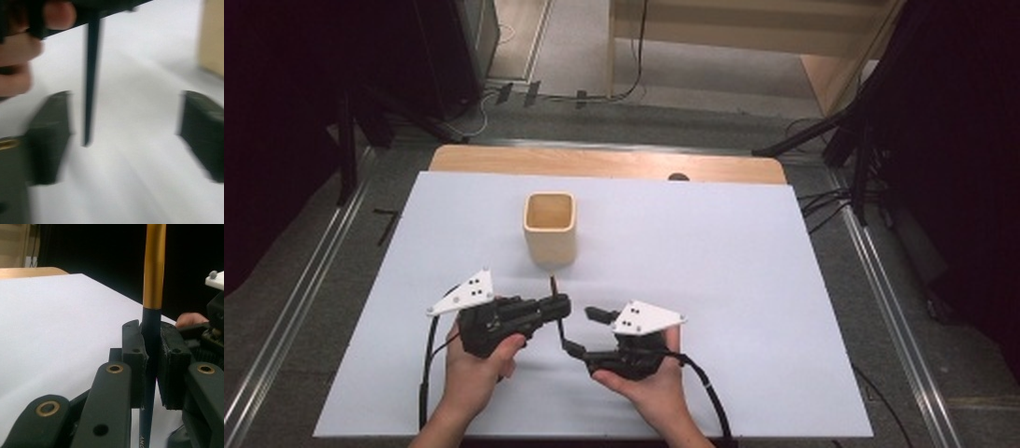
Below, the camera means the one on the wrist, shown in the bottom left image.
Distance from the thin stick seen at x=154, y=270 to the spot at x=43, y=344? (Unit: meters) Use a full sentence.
A straight line from the spot at x=43, y=344 to the thin stick seen at x=154, y=270 would be 0.248 meters long.
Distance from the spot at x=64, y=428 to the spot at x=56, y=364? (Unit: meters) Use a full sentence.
A straight line from the spot at x=56, y=364 to the spot at x=64, y=428 would be 0.225 meters long.
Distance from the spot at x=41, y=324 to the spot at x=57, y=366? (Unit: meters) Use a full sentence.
A straight line from the spot at x=57, y=366 to the spot at x=41, y=324 would be 0.101 meters long.
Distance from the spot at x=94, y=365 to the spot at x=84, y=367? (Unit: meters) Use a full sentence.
A straight line from the spot at x=84, y=367 to the spot at x=94, y=365 would be 0.016 meters long.
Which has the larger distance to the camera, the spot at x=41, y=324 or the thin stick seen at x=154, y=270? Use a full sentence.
Of the spot at x=41, y=324 and the thin stick seen at x=154, y=270, the one with the larger depth is the spot at x=41, y=324.
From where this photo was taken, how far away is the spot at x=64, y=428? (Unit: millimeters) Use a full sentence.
The distance between the lens and the spot at x=64, y=428 is 56 millimeters.
